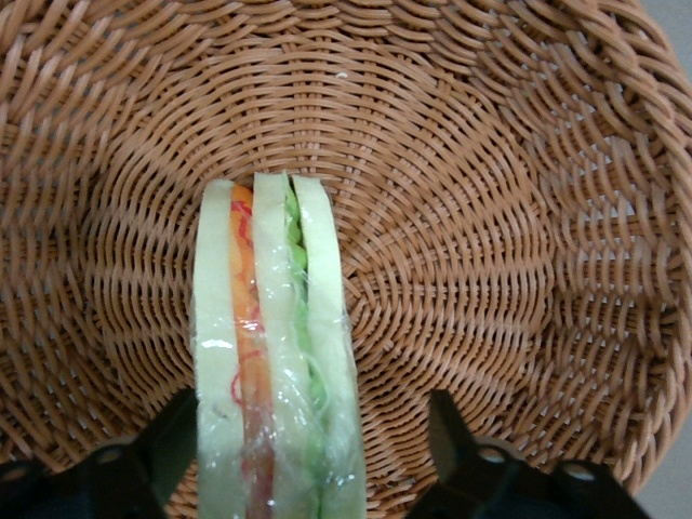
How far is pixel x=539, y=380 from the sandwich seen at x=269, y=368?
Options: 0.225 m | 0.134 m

0.134 m

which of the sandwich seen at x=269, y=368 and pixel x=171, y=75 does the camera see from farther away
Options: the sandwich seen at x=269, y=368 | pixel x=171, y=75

pixel x=171, y=75

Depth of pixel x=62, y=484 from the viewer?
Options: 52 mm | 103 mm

103 mm

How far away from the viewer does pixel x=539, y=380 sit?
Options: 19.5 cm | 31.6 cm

19.5 cm

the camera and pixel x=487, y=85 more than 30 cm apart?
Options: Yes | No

No

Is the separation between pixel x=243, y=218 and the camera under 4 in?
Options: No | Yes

No

